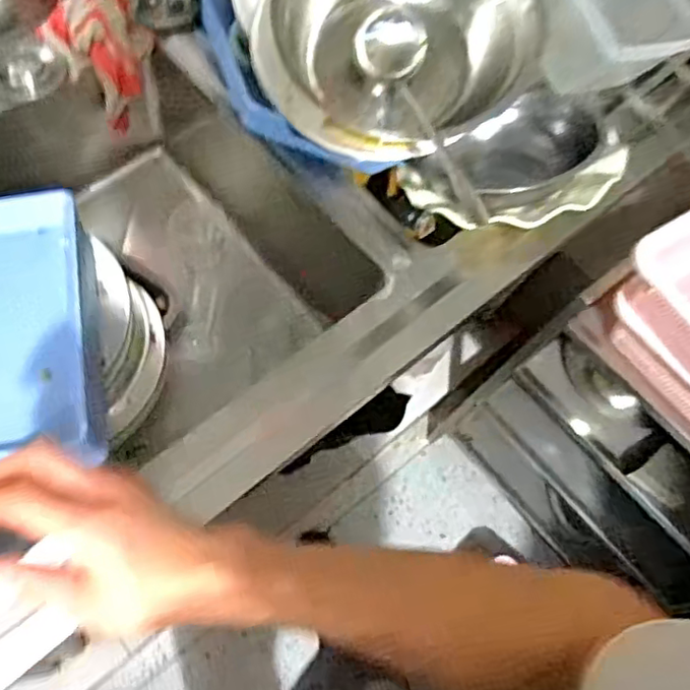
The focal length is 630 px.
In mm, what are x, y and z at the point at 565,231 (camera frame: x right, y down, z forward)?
(218, -116, 696)

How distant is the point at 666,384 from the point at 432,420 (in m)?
0.637

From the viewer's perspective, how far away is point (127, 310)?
68.1 cm

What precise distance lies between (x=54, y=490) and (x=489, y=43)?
0.578 metres

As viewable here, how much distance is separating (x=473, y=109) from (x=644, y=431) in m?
0.698

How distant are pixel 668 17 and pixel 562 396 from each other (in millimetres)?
596

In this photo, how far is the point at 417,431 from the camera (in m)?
1.537

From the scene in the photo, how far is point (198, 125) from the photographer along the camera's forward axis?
91.8cm

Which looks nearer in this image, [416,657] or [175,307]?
[416,657]

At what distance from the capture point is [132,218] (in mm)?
812

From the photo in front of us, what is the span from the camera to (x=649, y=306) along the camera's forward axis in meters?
0.850

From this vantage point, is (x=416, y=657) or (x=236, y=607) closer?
(x=236, y=607)

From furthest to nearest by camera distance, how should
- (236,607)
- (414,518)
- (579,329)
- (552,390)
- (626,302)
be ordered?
(414,518), (552,390), (579,329), (626,302), (236,607)

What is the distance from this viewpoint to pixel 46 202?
626 mm

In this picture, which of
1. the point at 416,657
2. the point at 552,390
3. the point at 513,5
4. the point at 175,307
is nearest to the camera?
the point at 416,657

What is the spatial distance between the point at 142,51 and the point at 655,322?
2.302 ft

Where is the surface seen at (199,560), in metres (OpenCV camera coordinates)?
(-0.083, 0.122, 0.344)

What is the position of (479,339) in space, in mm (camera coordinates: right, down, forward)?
(293, -10, 1520)

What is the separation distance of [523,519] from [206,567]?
124.9 cm

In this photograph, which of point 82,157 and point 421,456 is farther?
point 421,456

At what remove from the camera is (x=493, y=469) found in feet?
4.811

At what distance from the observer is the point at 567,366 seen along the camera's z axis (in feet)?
3.841

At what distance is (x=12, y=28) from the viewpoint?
685 millimetres
